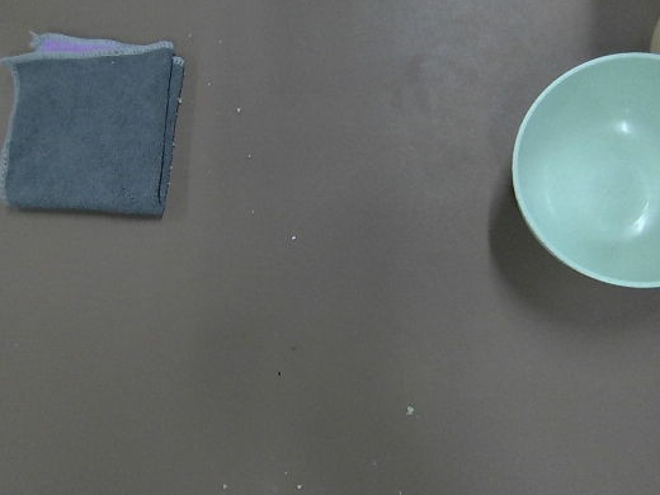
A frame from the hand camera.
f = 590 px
**Question:** Would you say the surface at (12, 225) or the surface at (480, 394) is farther from the camera?
a) the surface at (480, 394)
b) the surface at (12, 225)
**Answer:** b)

**Question:** What's the z-distance of the surface at (19, 480) from the camera?
a) 77 cm
b) 41 cm
**Answer:** b)

**Question:** What's the camera depth reading for the surface at (65, 392)?
a) 21 cm
b) 41 cm
**Answer:** b)

